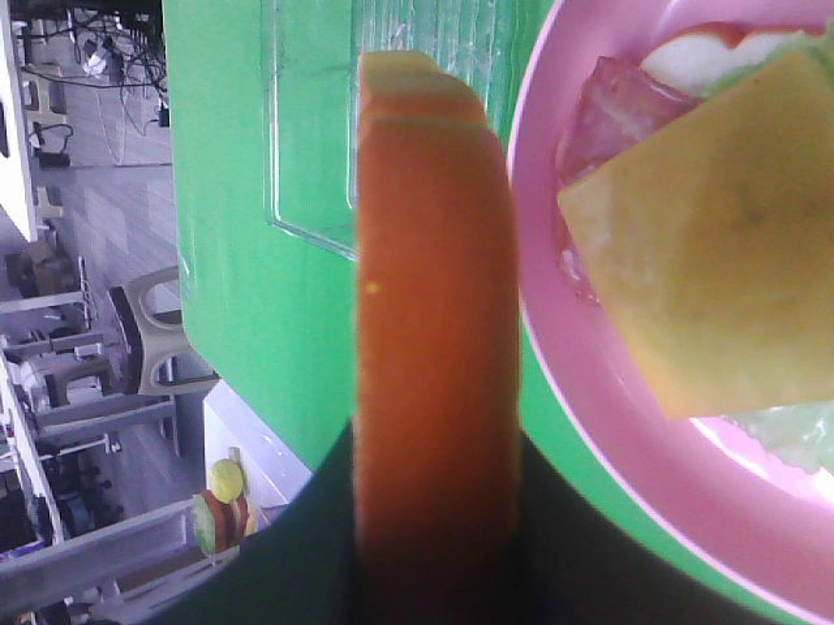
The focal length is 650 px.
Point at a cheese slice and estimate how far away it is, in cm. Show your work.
Pixel: (701, 231)
Endpoints: (676, 120), (826, 398)
Size in the image = √((826 - 676)² + (398 - 120)²) = 316 px
Physical size ≈ 8.1 cm
Depth = focal length · physical size / size in the image = 650 · 8.1 / 316 = 16.7 cm
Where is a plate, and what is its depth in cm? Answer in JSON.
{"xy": [748, 513], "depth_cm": 19.5}
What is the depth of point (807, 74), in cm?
15.5
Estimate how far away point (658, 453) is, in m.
0.214
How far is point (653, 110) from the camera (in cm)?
19.1
